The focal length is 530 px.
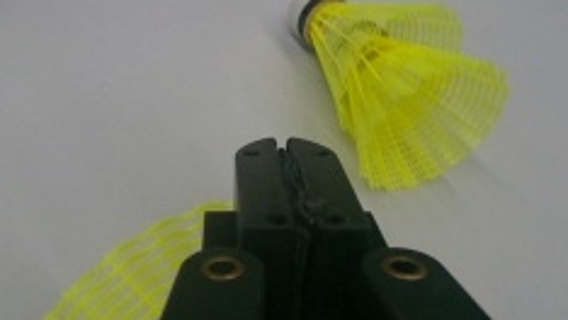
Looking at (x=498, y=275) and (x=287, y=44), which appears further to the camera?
(x=287, y=44)

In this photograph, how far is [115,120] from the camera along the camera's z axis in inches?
8.27

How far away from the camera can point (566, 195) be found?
0.840 ft

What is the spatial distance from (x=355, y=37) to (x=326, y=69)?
20mm

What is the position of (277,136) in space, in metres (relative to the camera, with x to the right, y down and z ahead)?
(-0.003, -0.010, 0.228)

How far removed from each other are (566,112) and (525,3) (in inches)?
3.77

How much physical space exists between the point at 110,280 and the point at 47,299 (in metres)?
0.020

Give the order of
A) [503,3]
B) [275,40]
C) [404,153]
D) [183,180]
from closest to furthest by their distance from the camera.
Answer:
[183,180] → [404,153] → [275,40] → [503,3]

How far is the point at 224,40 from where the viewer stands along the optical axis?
0.840ft

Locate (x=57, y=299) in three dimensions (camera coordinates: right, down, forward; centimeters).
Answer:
(-7.2, 4.5, 16.3)

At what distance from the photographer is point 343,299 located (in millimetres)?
83

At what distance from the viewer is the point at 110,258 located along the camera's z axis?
0.176 m

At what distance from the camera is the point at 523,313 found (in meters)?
0.210

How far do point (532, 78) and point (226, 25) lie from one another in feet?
0.567

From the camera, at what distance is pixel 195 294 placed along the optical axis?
67mm

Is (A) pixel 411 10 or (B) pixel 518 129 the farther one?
(B) pixel 518 129

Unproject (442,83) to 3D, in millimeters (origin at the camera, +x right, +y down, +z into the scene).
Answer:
(66, -32, 227)

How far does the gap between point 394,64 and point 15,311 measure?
166 mm

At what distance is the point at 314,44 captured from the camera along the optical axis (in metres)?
0.255

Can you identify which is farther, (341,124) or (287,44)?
(287,44)

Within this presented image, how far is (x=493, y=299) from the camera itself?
0.210 metres

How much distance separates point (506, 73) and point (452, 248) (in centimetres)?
12.9

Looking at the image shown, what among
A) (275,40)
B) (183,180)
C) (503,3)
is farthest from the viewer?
(503,3)
